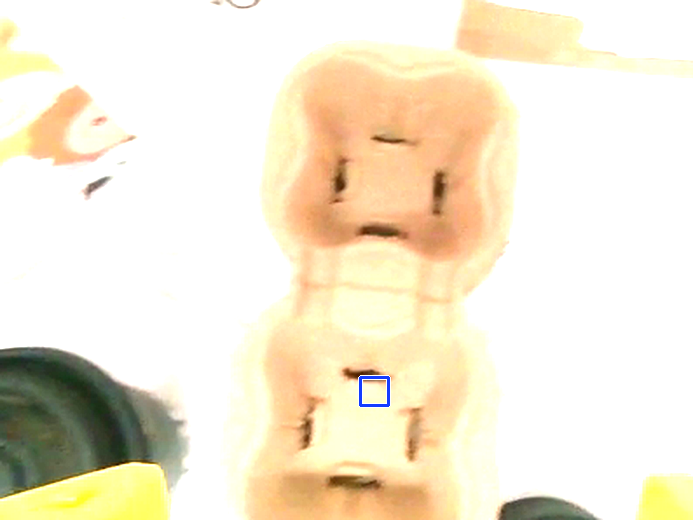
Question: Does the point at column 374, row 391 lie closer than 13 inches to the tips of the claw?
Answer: Yes

